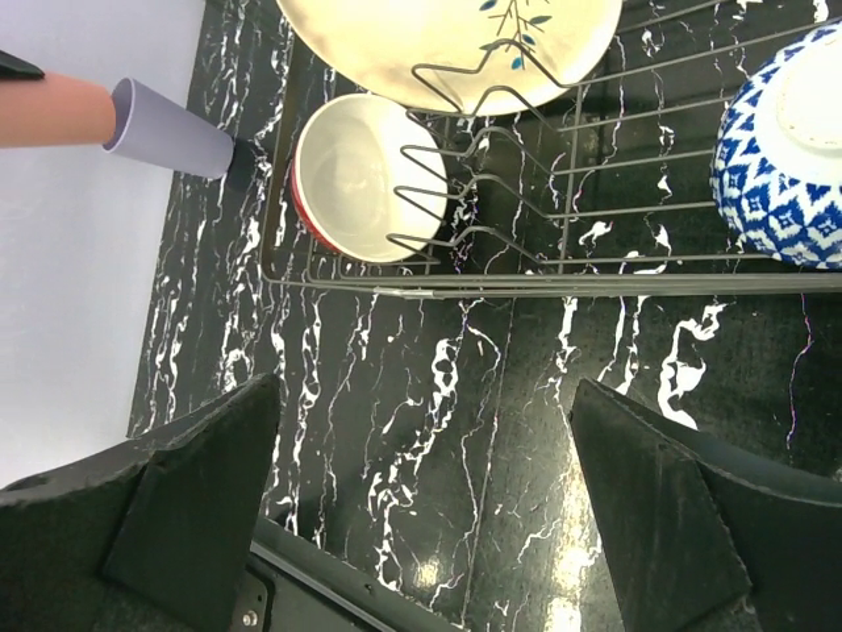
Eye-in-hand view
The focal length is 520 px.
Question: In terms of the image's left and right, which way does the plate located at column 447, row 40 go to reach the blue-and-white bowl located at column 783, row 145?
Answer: right

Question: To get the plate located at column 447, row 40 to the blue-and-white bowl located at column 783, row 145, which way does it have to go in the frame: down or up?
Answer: down

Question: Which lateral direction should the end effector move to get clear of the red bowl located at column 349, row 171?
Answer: right

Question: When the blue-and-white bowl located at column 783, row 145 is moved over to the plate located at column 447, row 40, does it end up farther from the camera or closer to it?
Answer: farther

